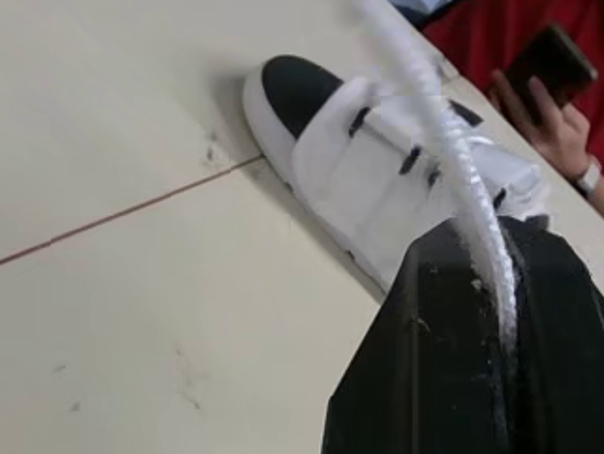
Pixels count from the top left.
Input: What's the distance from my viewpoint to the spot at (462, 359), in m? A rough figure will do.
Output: Roughly 0.07 m.
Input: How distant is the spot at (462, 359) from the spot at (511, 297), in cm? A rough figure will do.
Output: They're about 1 cm apart.
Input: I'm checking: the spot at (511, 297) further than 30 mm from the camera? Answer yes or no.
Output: Yes
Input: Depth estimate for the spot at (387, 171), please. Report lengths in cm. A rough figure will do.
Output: It's about 29 cm away.
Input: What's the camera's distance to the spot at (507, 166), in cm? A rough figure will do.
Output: 30 cm or so.
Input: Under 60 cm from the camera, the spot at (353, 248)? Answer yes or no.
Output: Yes
